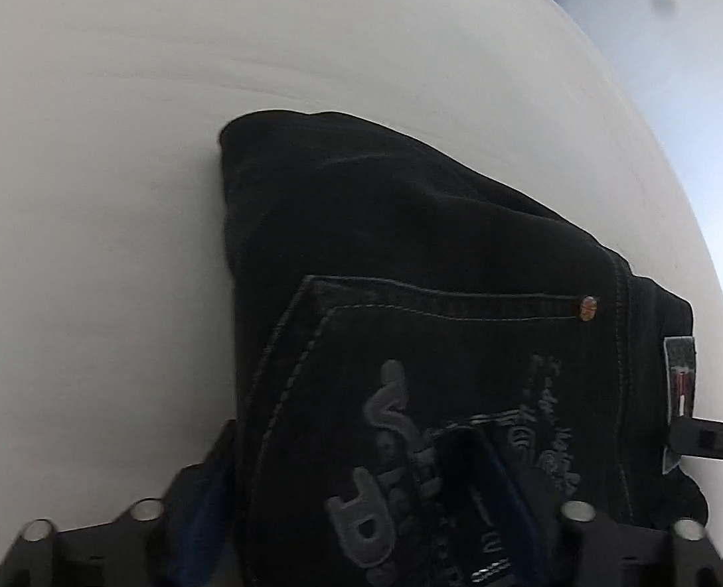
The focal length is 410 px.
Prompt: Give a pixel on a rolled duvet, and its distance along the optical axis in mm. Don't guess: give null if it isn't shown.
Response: null

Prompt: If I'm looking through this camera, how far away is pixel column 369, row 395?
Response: 93mm

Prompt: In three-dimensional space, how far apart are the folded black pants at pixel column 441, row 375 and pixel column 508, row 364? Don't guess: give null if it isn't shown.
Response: 29mm

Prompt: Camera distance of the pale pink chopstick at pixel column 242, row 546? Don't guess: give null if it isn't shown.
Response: null

